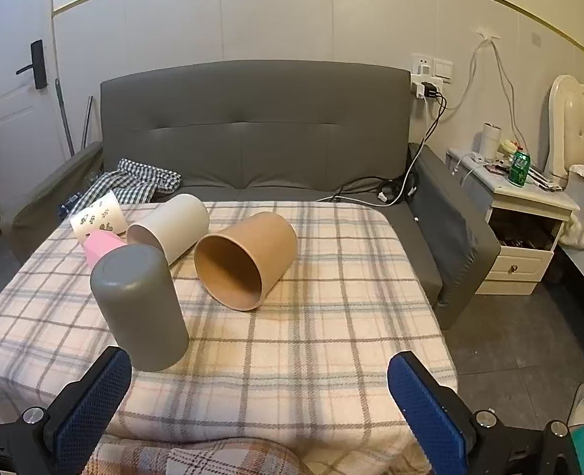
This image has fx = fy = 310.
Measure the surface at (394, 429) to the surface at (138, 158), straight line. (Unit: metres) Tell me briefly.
1.175 meters or so.
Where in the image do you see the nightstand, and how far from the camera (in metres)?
(522, 221), 1.121 meters
